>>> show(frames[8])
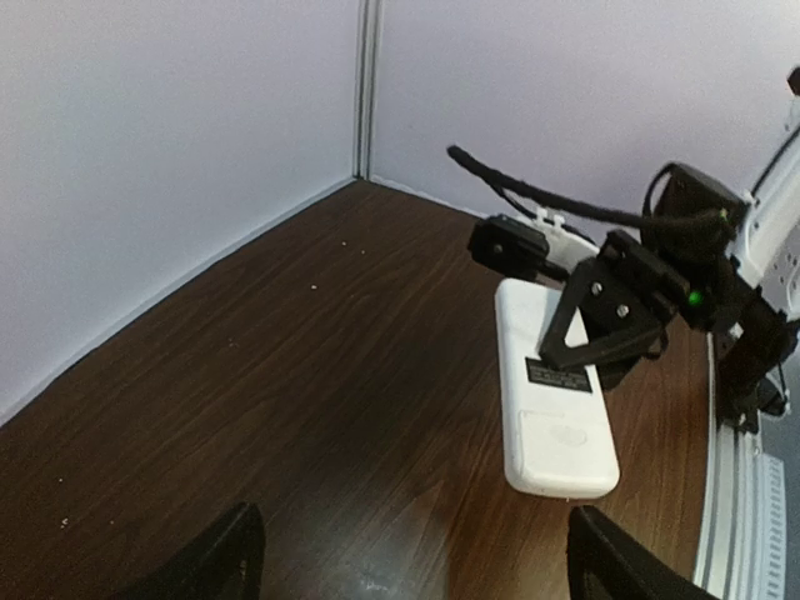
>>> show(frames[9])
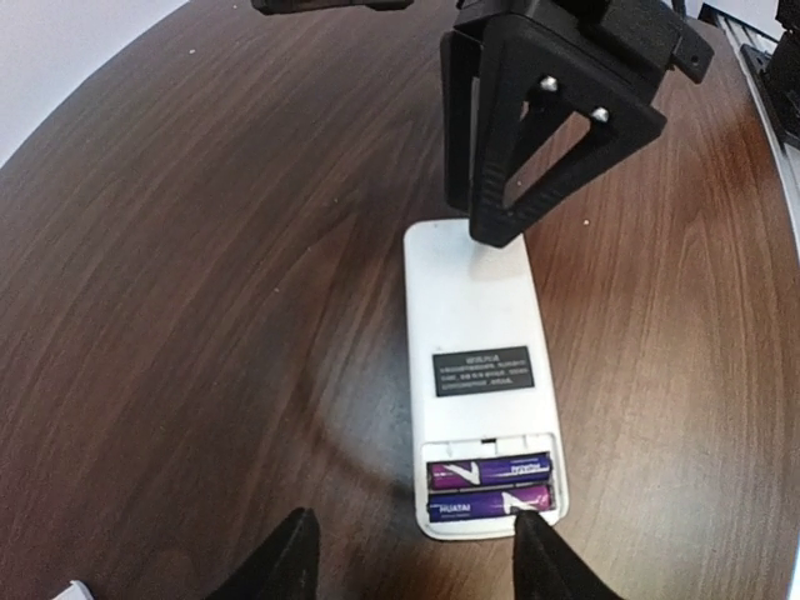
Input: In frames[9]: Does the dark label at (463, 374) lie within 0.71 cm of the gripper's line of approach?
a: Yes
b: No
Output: b
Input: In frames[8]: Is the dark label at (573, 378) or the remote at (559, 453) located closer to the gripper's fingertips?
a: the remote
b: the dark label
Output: a
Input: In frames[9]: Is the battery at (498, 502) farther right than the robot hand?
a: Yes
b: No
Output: a
